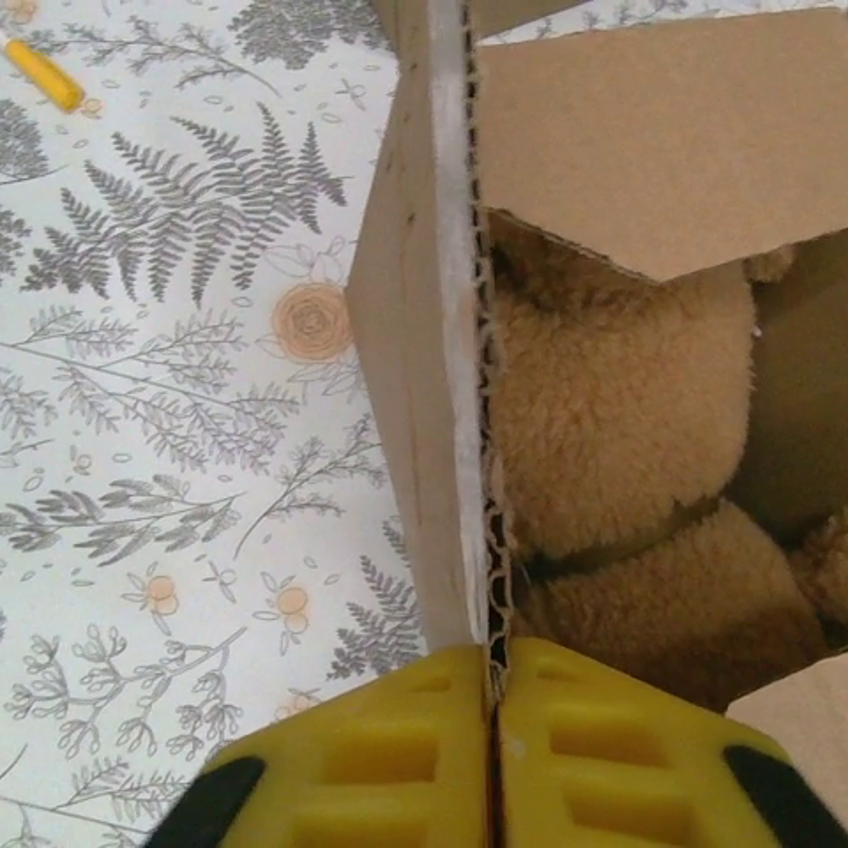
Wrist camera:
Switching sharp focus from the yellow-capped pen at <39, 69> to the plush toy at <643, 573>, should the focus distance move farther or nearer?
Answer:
nearer
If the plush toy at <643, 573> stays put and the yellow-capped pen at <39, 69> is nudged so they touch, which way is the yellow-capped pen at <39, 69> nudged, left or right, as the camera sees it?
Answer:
right
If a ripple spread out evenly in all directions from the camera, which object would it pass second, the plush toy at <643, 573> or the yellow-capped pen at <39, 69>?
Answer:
the yellow-capped pen
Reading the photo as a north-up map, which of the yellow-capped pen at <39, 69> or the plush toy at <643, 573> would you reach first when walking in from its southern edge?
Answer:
the plush toy
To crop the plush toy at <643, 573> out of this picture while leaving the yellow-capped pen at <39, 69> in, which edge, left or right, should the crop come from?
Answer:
right
